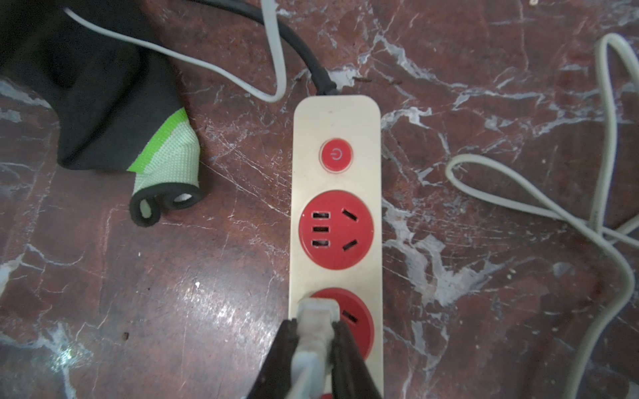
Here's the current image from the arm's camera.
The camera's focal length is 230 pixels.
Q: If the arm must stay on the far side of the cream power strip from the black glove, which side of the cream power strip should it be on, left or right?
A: right
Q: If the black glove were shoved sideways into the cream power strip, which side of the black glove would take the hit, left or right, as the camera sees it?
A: right
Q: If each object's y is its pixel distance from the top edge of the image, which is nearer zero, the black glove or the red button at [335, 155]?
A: the black glove
